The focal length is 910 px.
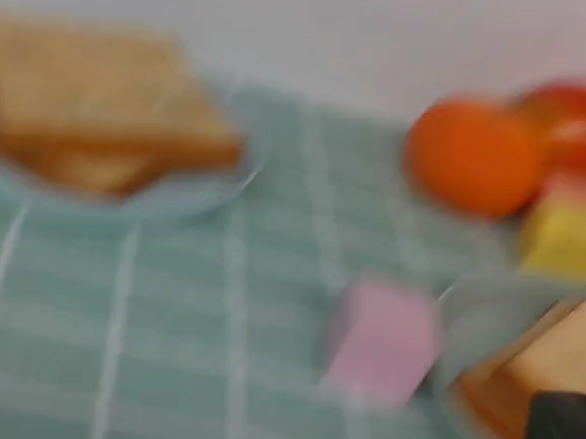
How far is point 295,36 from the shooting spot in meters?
0.58

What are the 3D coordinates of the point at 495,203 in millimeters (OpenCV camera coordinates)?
(113, -9, 520)

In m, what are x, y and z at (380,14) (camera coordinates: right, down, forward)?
(0.054, -0.127, 0.571)

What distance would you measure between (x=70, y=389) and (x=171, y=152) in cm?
14.0

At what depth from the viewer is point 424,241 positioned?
1.608 ft

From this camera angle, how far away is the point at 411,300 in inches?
14.65

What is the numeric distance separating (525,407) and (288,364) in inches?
3.59

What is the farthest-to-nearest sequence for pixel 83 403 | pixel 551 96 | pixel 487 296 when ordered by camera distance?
pixel 551 96 > pixel 487 296 > pixel 83 403

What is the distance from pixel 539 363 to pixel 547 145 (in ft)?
0.76

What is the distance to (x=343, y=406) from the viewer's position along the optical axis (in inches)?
13.96

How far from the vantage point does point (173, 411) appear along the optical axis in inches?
12.58

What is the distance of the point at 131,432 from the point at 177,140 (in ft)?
0.51

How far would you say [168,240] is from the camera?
15.97 inches

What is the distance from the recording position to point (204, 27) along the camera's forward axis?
0.57 m

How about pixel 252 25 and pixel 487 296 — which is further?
pixel 252 25

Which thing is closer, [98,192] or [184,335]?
[184,335]

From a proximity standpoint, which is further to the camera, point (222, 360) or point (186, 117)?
point (186, 117)

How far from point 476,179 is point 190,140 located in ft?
0.57

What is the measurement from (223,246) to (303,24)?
209mm

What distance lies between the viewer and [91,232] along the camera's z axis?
1.283 ft

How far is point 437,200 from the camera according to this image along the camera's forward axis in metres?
0.53

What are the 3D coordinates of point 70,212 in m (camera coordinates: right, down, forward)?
(-0.095, -0.003, 0.385)

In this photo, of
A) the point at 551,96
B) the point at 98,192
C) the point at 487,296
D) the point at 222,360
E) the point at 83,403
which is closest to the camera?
the point at 83,403
